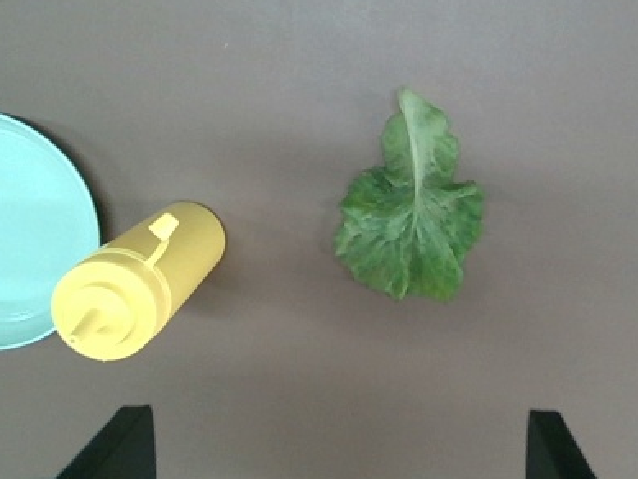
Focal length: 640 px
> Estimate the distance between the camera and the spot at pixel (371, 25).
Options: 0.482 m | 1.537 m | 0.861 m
0.482 m
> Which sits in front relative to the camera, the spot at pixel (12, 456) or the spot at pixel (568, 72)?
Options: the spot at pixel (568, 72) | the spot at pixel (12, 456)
the spot at pixel (568, 72)
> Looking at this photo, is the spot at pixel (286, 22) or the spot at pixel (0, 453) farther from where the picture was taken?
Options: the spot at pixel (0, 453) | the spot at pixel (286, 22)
the spot at pixel (0, 453)
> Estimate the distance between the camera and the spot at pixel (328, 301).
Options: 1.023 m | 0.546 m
0.546 m
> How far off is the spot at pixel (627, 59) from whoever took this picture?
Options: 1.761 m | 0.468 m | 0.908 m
0.468 m
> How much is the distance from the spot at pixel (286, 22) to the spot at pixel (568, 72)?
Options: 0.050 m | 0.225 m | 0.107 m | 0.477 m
0.225 m
